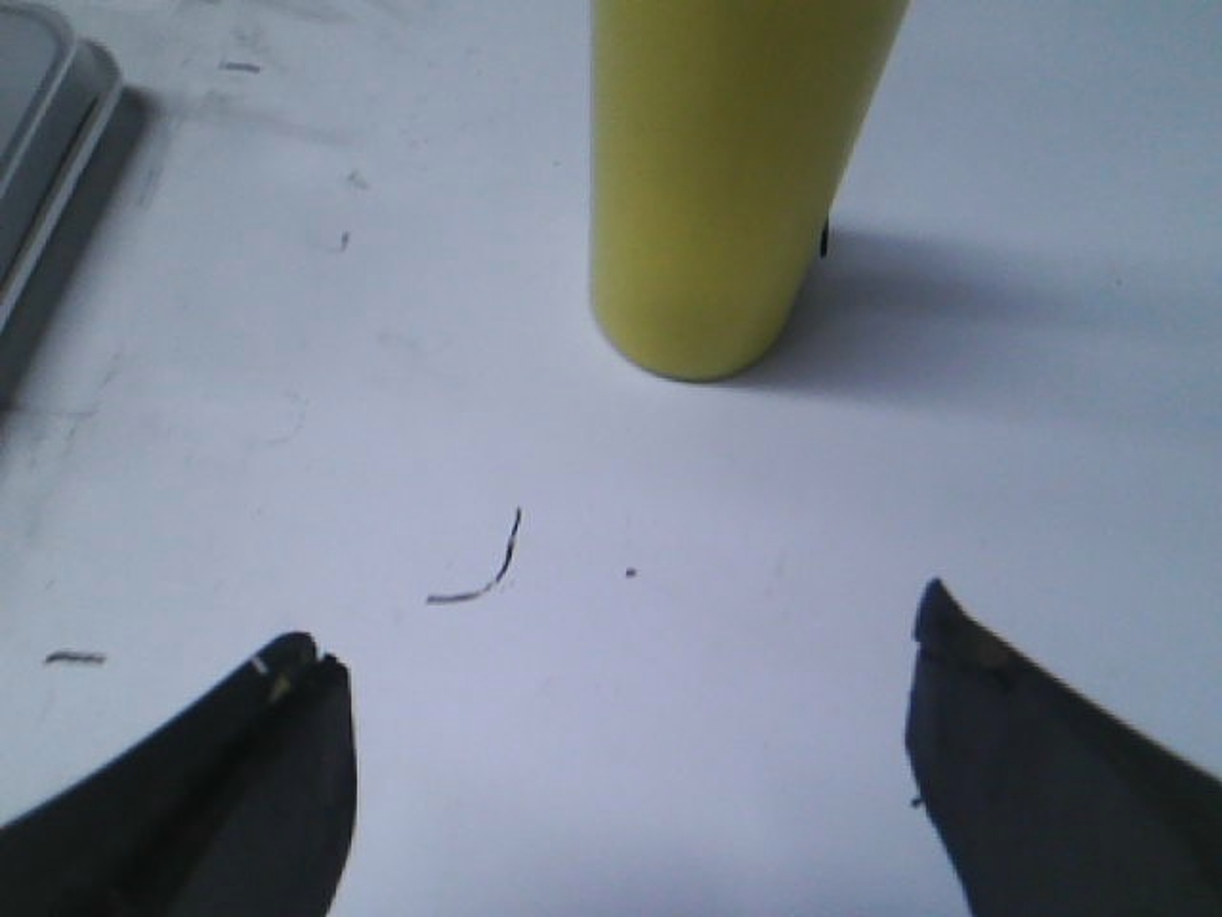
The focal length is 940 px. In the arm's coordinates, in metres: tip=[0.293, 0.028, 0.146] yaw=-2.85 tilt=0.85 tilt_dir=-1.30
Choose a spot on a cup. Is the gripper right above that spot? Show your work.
Cup: pixel (732, 104)
Going straight down, the gripper lands at: (623, 822)
Offset right in the picture ≈ 0.024 m
Offset up in the picture ≈ 0.118 m
Picture right, in the arm's axes = (cos(yaw), sin(yaw)) = (cos(-2.85), sin(-2.85)) = (-0.958, -0.287)
Picture up, in the arm's axes = (-sin(yaw), cos(yaw)) = (0.287, -0.958)
Move = offset right × picture right + offset up × picture up = 0.024 × (-0.958, -0.287) + 0.118 × (0.287, -0.958) = (0.011, -0.120) m
New position = tip + move = (0.293, 0.028) + (0.011, -0.120) = (0.304, -0.092) m
Distance to move = √(0.011² + (-0.120)²) = 0.121 m
Lined up (within 0.02 m)? 0.121 ≥ 0.02, so no
